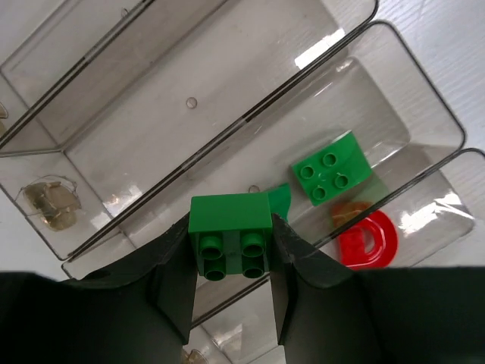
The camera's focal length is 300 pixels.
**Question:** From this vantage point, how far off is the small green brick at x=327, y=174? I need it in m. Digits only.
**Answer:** 0.193

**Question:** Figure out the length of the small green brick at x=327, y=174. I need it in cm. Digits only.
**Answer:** 4.5

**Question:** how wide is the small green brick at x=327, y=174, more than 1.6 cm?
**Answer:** Yes

